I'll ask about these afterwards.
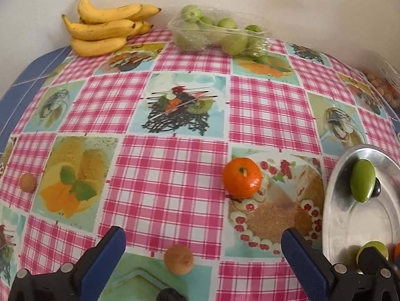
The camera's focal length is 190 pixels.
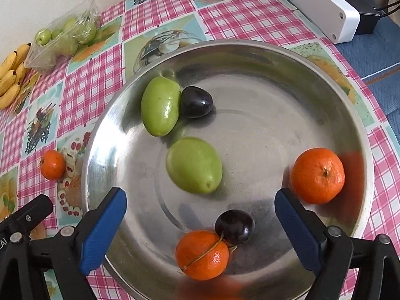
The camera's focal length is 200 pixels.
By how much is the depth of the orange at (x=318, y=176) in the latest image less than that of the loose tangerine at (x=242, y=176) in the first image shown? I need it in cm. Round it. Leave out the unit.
5

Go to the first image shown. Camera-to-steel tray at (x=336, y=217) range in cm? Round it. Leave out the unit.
17

